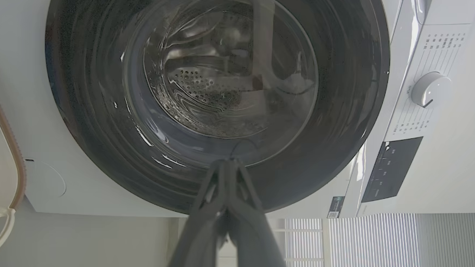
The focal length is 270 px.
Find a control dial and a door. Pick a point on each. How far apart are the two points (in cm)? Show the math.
Control dial: at (429, 89), depth ≈ 42.2 cm
Door: at (78, 101), depth ≈ 40.4 cm
Difference across the image ≈ 55.4 cm
Depth difference = 42.2 − 40.4 = 1.8 cm
Straight-line distance = √(difference across the image² + depth difference²) = √(55.4² + 1.8²) = 55.4 cm
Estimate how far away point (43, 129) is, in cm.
48.0
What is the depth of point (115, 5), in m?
0.34
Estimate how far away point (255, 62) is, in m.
0.44
